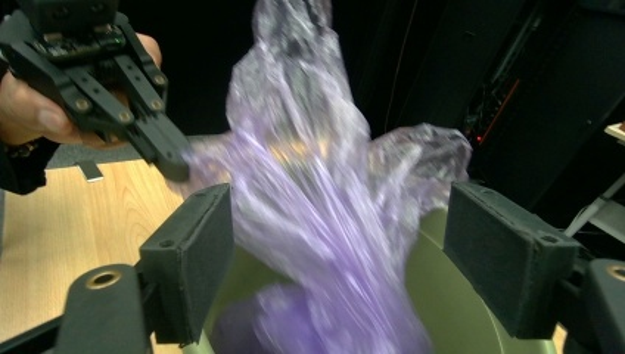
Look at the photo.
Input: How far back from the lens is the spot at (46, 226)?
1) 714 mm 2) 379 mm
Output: 2
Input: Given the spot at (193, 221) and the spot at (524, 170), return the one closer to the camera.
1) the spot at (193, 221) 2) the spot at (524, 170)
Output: 1
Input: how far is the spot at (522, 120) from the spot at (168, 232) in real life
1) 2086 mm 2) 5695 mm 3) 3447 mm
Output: 1
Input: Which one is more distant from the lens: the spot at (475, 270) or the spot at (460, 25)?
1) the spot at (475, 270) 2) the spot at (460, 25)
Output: 2
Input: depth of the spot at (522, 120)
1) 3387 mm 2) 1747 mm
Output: 2
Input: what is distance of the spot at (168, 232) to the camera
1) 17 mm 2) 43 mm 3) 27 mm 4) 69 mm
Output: 4
